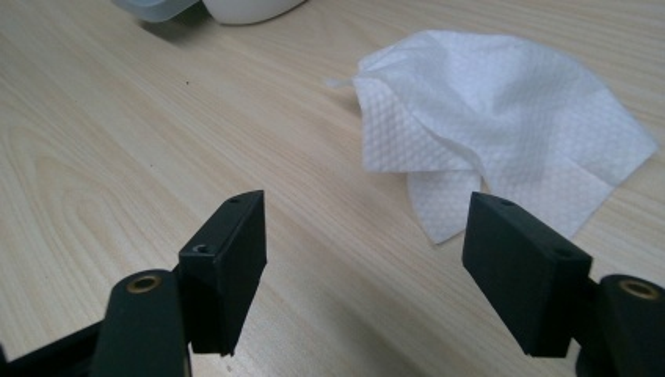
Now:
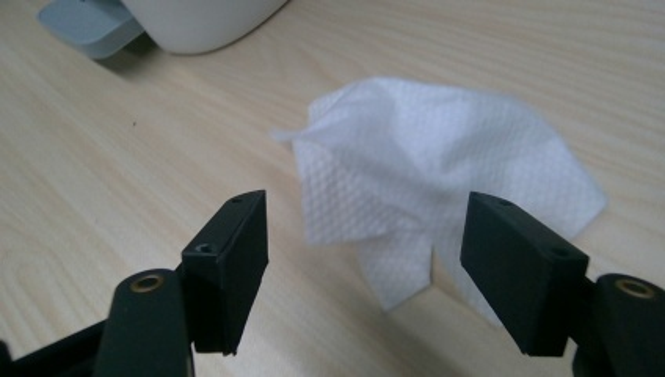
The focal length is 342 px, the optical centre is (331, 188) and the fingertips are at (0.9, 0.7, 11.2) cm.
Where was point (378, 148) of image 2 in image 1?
[434, 86]
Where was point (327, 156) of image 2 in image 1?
[386, 90]
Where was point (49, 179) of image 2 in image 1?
[107, 129]
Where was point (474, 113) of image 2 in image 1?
[526, 60]
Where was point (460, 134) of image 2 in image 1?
[511, 78]
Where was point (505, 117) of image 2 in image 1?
[555, 66]
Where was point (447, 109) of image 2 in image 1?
[499, 55]
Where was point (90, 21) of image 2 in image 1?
out of view
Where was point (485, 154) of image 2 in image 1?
[534, 101]
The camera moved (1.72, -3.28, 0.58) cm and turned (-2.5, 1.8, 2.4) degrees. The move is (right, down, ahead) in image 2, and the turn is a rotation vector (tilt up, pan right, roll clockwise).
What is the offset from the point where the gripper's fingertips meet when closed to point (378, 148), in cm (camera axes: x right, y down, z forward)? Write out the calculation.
Match in image 1: (434, 86)
Lens distortion: small
With the camera's turn undone = (434, 86) rotated by (2.5, -1.8, -2.4) degrees = (419, 66)
Disparity in y = 66 - 148 = -82 px
Pixels from centre = 66 - 188 = -122 px
Depth = (focal length × move down - pixels from centre × move ahead) / disparity = (342 × (-3.28) - (-122) × 0.58) / (-82) = (-1121.76 - (-70.76)) / (-82) = -1051 / (-82) = 12.8 cm
Right of the camera = (x - centre x) × depth / focal length = (378 - 331) × 12.8 / 342 = 1.8 cm
Down from the camera = (y - centre y) × depth / focal length = (148 - 188) × 12.8 / 342 = -1.5 cm
Offset = (right, down, depth) - fingertips = (1.8, -1.5, 12.8) - (0.9, 0.7, 11.2) = (0.9, -2.2, 1.6) cm
Between the fingers? no
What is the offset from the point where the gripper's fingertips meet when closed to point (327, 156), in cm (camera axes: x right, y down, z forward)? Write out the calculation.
Match in image 1: (386, 90)
Lens distortion: small
With the camera's turn undone = (386, 90) rotated by (2.5, -1.8, -2.4) degrees = (371, 72)
Disparity in y = 72 - 156 = -84 px
Pixels from centre = 72 - 188 = -116 px
Depth = (focal length × move down - pixels from centre × move ahead) / disparity = (342 × (-3.28) - (-116) × 0.58) / (-84) = (-1121.76 - (-67.28)) / (-84) = -1054.48 / (-84) = 12.6 cm
Right of the camera = (x - centre x) × depth / focal length = (327 - 331) × 12.6 / 342 = -0.1 cm
Down from the camera = (y - centre y) × depth / focal length = (156 - 188) × 12.6 / 342 = -1.2 cm
Offset = (right, down, depth) - fingertips = (-0.1, -1.2, 12.6) - (0.9, 0.7, 11.2) = (-1.0, -1.9, 1.4) cm
Between the fingers? no
